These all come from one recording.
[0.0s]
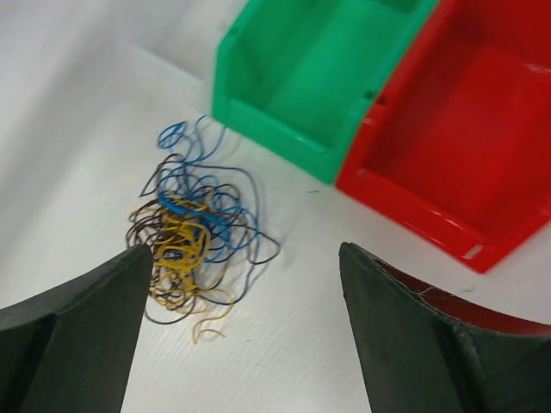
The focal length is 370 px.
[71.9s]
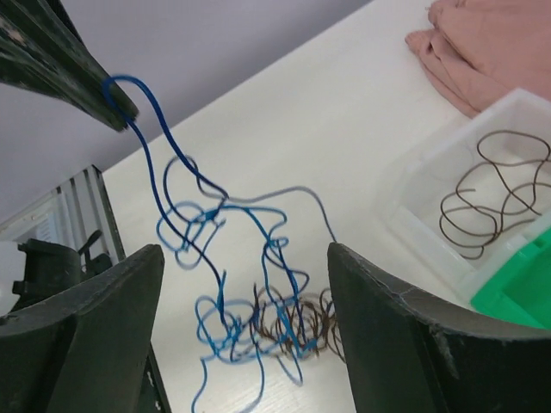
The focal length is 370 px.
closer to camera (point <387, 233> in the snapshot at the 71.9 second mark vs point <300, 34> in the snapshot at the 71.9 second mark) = point <387, 233> in the snapshot at the 71.9 second mark
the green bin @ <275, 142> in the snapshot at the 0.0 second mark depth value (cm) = 30.1
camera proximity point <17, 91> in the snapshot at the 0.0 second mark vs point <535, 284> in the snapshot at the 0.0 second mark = point <535, 284> in the snapshot at the 0.0 second mark
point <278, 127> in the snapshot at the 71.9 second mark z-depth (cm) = 56.8
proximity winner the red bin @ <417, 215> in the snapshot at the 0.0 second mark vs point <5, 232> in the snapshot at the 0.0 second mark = red bin @ <417, 215> in the snapshot at the 0.0 second mark
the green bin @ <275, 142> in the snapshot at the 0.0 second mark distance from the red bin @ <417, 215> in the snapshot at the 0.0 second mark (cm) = 12.0
